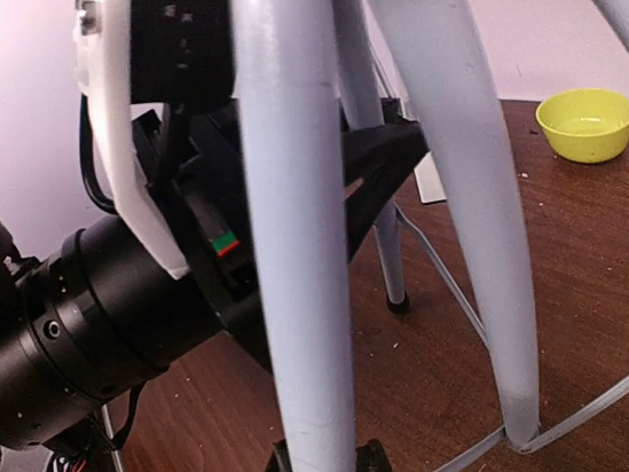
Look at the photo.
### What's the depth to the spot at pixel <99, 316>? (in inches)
4.0

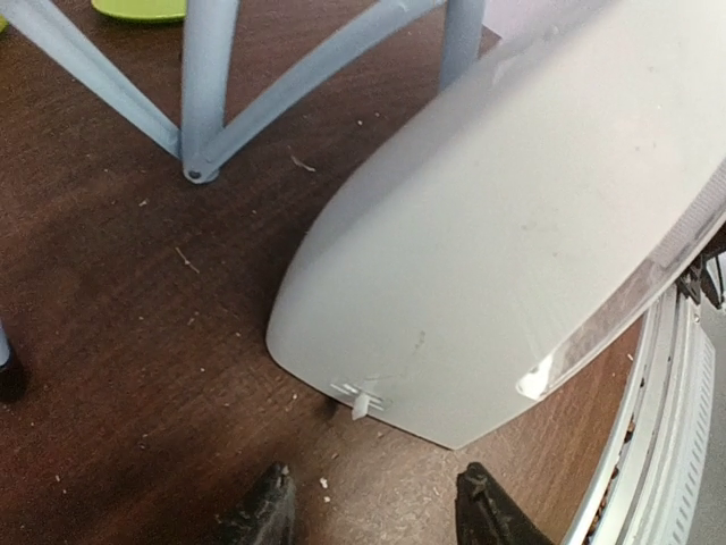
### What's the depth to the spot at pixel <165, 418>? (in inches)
5.2

